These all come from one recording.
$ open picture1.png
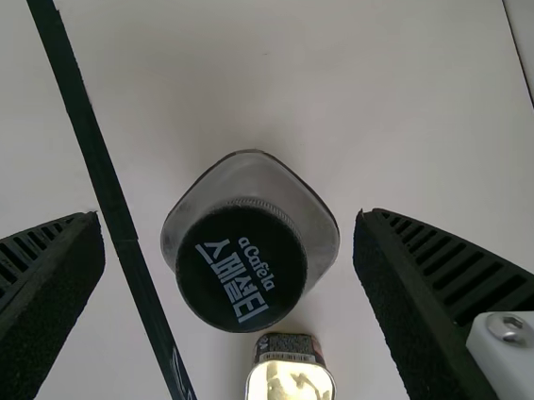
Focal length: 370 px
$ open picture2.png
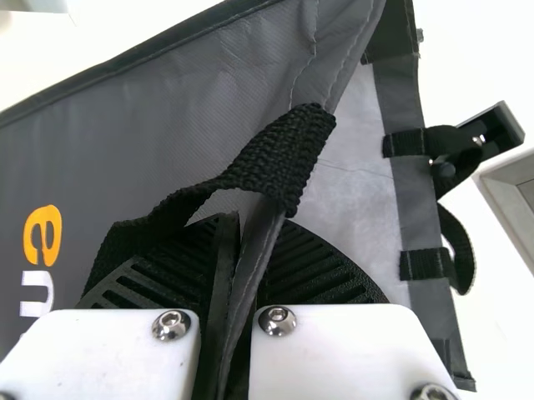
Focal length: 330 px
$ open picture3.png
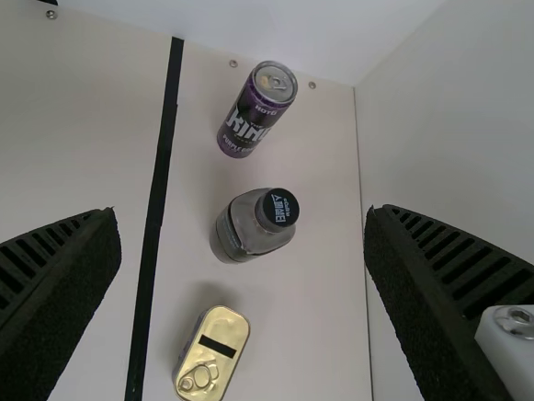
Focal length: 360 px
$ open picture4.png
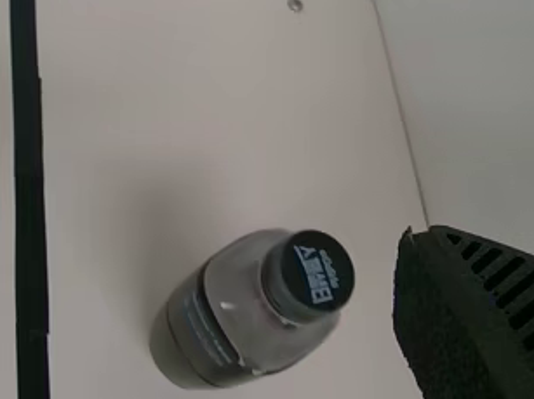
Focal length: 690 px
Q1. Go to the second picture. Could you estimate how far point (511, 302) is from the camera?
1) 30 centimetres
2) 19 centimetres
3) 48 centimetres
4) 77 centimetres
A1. 3

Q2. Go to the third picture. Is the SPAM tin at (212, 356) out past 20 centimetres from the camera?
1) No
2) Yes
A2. 2

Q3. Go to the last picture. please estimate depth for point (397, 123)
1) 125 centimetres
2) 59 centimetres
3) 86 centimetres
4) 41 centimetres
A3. 2

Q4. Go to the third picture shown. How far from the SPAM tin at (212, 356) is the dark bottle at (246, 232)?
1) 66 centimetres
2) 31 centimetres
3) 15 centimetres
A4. 3

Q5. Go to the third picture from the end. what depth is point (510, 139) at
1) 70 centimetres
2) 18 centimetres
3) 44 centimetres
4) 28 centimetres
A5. 4

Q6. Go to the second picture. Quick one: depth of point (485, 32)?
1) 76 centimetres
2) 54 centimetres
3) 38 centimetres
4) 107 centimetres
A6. 3

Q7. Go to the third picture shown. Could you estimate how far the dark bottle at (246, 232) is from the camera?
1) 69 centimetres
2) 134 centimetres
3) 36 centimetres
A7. 3

